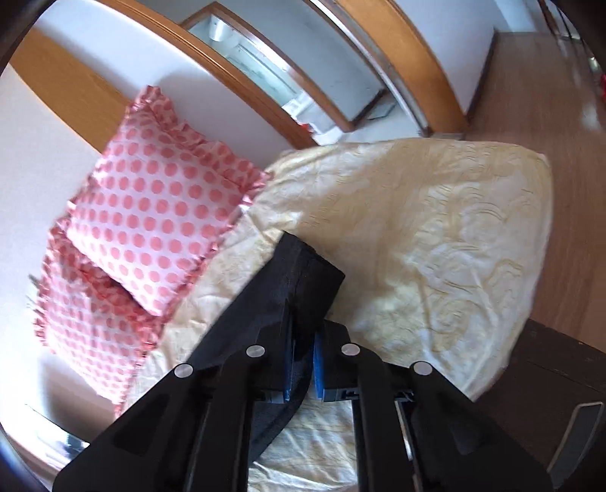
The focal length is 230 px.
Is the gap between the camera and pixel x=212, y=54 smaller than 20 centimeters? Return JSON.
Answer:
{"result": false}
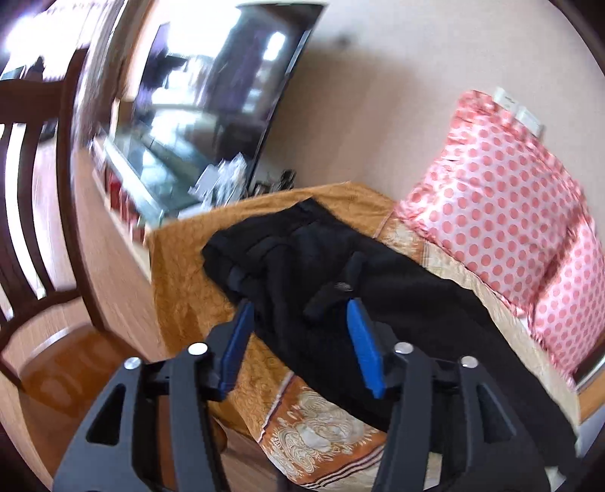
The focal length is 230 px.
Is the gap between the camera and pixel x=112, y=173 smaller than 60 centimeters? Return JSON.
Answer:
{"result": false}
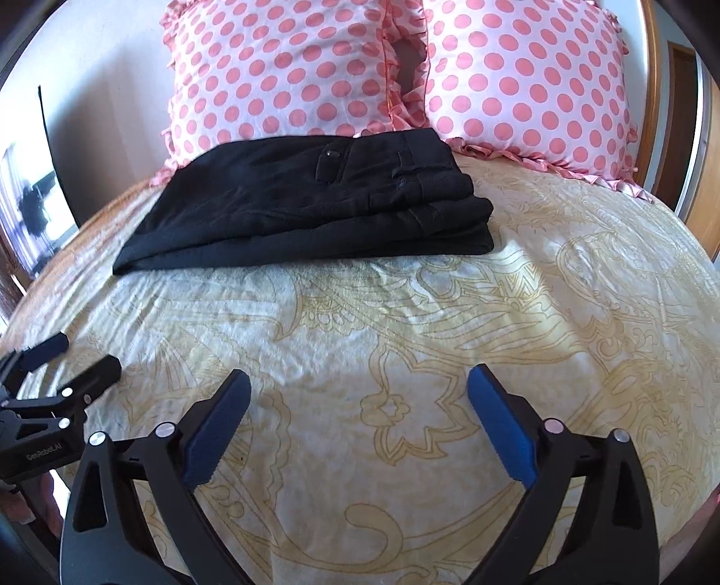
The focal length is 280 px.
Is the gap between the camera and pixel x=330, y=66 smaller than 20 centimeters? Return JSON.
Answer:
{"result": false}
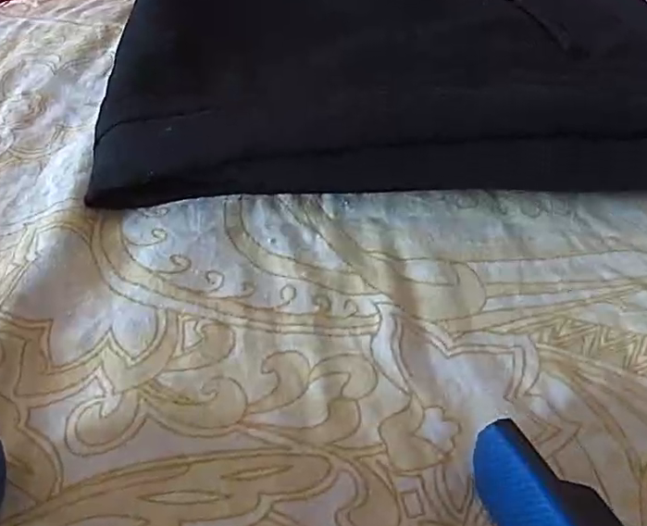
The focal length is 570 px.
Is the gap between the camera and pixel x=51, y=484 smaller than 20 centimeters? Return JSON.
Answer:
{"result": true}
